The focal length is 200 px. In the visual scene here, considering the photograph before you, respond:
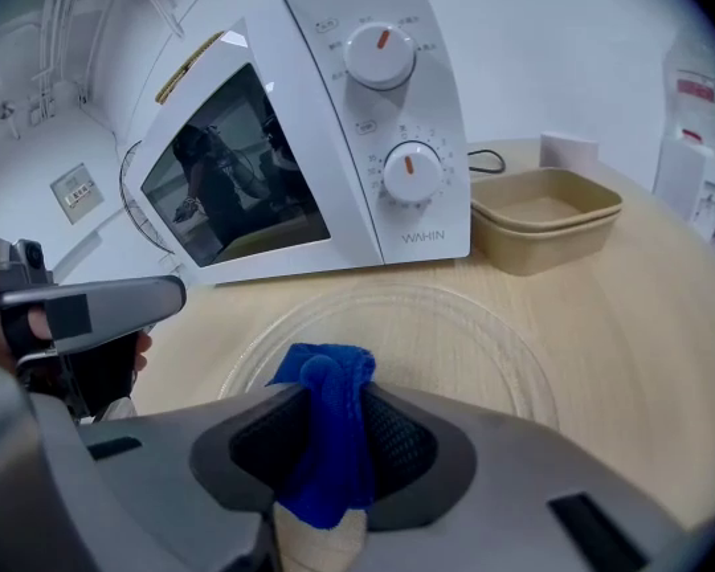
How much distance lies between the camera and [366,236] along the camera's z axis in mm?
168

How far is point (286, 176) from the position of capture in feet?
0.517

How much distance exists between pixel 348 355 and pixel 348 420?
3.5cm

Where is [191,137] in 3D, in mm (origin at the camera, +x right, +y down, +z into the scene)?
(-160, -151, 133)

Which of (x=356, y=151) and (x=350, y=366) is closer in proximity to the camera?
(x=350, y=366)

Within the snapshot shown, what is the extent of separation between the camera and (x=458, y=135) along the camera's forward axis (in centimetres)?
10.8

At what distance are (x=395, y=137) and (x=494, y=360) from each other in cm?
16.2

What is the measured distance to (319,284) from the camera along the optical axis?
0.235 m

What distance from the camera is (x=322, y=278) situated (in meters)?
0.241

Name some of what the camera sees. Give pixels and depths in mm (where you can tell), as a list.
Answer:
- glass plate [491,338]
- tray [546,217]
- cloth [326,384]: 99 mm

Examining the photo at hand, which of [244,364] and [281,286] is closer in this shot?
[244,364]

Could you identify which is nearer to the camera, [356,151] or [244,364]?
[356,151]

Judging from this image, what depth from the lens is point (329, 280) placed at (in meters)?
0.236

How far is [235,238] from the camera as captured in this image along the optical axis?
8.87 inches

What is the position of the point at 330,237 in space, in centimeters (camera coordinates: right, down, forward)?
(-2.6, -4.8, 19.3)

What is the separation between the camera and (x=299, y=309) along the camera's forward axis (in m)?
0.212

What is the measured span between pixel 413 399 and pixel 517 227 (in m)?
0.142

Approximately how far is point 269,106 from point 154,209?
10.60 inches
